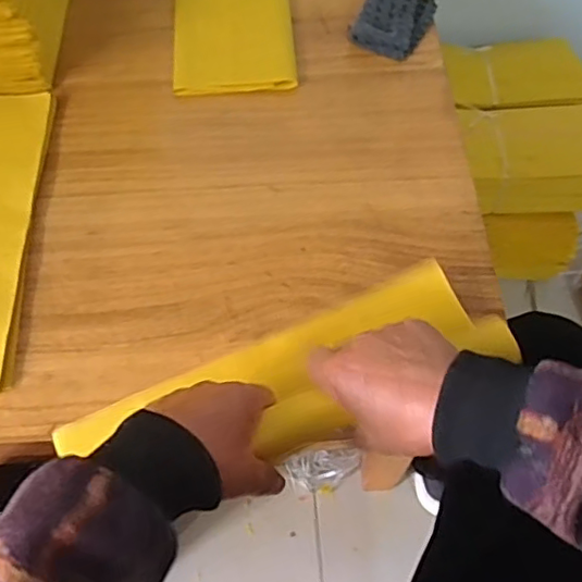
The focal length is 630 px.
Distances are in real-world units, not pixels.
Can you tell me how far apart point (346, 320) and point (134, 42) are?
1.266 feet

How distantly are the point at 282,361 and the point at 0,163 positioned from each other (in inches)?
12.59

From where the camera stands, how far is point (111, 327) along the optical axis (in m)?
0.498

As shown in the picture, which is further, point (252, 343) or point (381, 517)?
point (381, 517)

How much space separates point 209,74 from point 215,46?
0.037 m

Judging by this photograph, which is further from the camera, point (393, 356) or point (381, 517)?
point (381, 517)

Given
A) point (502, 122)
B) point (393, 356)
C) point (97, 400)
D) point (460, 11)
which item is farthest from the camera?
point (460, 11)

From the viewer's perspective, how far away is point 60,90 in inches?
24.15

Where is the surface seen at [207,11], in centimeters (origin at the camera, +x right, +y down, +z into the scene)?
(-8.8, -29.7, 65.3)

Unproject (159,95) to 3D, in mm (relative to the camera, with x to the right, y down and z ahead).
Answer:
(-129, -193, 610)

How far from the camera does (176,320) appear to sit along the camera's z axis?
1.643 ft

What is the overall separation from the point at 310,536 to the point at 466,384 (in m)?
0.576

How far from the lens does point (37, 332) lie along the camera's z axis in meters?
0.499

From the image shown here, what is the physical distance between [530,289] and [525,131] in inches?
10.56

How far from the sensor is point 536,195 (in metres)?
0.830

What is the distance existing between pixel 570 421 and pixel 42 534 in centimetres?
24.9

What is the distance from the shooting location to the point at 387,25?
63.0 centimetres

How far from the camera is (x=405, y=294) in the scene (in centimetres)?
47.6

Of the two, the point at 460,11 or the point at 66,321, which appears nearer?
the point at 66,321

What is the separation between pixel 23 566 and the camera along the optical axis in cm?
27.1

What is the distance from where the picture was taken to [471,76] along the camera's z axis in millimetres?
906

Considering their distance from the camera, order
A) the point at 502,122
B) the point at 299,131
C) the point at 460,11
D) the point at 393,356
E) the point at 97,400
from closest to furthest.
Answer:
the point at 393,356, the point at 97,400, the point at 299,131, the point at 502,122, the point at 460,11

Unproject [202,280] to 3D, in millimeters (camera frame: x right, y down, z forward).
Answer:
(-72, -10, 517)
